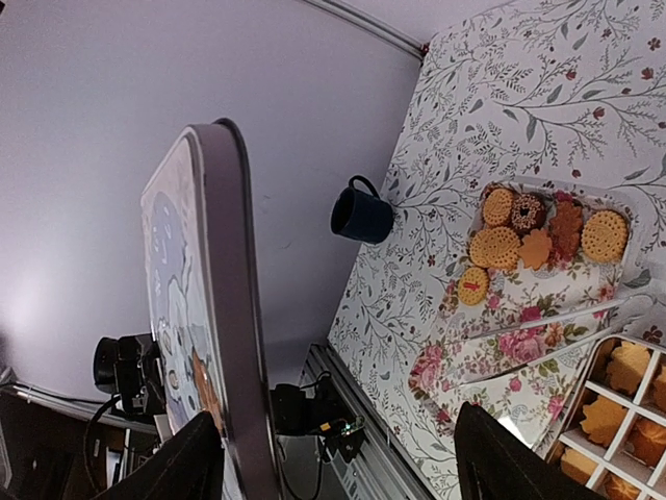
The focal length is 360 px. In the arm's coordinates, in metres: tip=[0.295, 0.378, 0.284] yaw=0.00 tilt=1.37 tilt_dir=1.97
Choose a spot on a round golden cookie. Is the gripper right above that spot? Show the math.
Round golden cookie: pixel (605, 231)
Going straight down, the gripper lands at: (339, 429)
Offset right in the picture ~ 0.037 m
Offset up in the picture ~ 0.151 m
Picture right, in the arm's axes = (cos(yaw), sin(yaw)) = (cos(0.00), sin(0.00)) = (1.000, 0.000)
Picture up, in the arm's axes = (-sin(yaw), cos(yaw)) = (0.000, 1.000)
Move = offset right * picture right + offset up * picture up = 0.037 * (1.000, 0.000) + 0.151 * (0.000, 1.000) = (0.037, 0.151) m
New position = tip + move = (0.295, 0.378) + (0.037, 0.151) = (0.332, 0.529) m
Length of the move = sqrt(0.037**2 + 0.151**2) = 0.155 m
Lined up (within 0.02 m)? 0.155 >= 0.02, so no
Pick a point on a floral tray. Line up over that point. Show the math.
Floral tray: pixel (482, 367)
Going straight down, the gripper lands at: (339, 429)
Offset right in the picture ~ -0.154 m (as if seen from straight overhead; perspective puts the point's pixel right of the landing spot)
Offset up in the picture ~ 0.103 m
Picture right, in the arm's axes = (cos(yaw), sin(yaw)) = (cos(0.00), sin(0.00)) = (1.000, 0.000)
Picture up, in the arm's axes = (-sin(yaw), cos(yaw)) = (0.000, 1.000)
Move = offset right * picture right + offset up * picture up = -0.154 * (1.000, 0.000) + 0.103 * (0.000, 1.000) = (-0.154, 0.103) m
New position = tip + move = (0.295, 0.378) + (-0.154, 0.103) = (0.141, 0.481) m
Length of the move = sqrt((-0.154)**2 + 0.103**2) = 0.185 m
Lined up already (within 0.02 m)? 0.185 >= 0.02, so no
